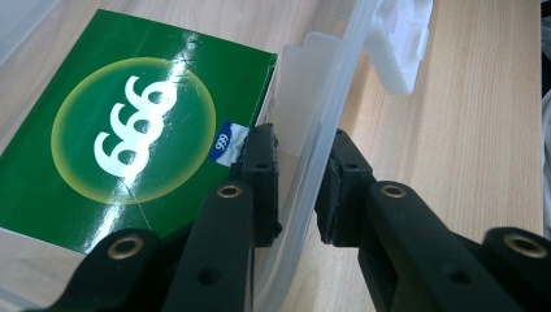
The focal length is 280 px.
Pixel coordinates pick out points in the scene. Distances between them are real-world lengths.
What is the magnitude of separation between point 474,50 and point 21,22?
341 millimetres

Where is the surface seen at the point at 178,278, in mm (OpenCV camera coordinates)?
(-17, 22, 49)

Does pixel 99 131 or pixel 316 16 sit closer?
pixel 99 131

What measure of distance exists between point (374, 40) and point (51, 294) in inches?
7.74

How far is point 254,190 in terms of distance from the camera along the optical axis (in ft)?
0.247

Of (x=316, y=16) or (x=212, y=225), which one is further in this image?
(x=316, y=16)

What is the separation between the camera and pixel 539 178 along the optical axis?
0.180m

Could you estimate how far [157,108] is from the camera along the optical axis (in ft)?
0.317

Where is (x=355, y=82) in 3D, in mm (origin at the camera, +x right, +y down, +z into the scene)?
(58, -52, 200)

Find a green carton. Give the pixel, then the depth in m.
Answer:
(124, 130), 0.093 m

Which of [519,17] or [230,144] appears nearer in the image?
[230,144]

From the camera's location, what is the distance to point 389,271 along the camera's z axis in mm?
69

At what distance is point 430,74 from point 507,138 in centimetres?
6.6

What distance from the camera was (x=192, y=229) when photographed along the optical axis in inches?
2.38

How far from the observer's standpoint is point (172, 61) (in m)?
0.103

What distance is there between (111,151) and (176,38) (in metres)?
0.049

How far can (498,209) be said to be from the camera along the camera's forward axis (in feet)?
0.563

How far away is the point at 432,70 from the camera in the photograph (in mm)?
206
